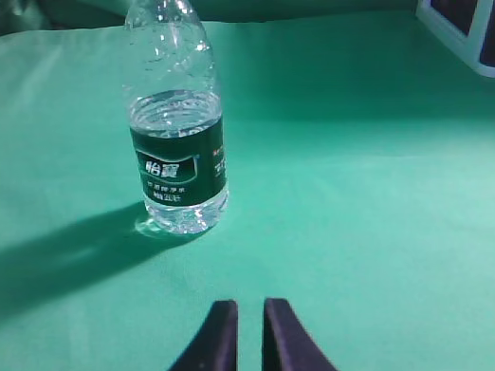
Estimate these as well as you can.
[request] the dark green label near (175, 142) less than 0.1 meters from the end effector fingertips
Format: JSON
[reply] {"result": false}
